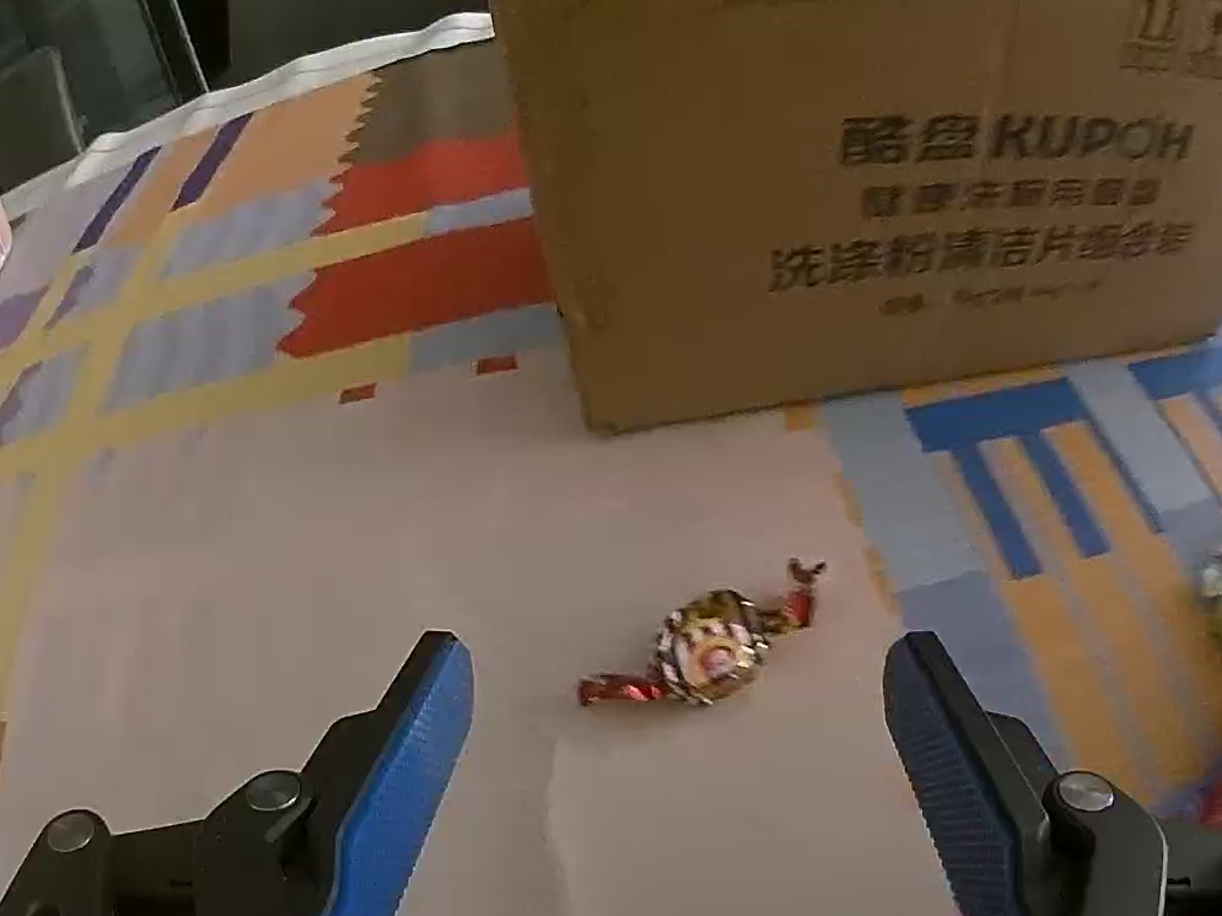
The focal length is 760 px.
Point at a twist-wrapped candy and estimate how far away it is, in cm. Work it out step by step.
Location: (712, 659)
Edge pixels: (684, 605), (738, 690)
Size in pixels = √((738 − 684)² + (690 − 605)²) = 101 px
Actual size ≈ 2.3 cm
Distance = focal length × actual size / size in pixels = 760 × 2.3 / 101 = 17.3 cm
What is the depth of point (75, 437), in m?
0.24
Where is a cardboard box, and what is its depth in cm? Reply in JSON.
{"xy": [909, 131], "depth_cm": 14.9}
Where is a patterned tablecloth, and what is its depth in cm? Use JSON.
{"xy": [135, 500], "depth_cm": 21.9}
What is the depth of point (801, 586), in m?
0.17
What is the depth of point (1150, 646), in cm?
16.2
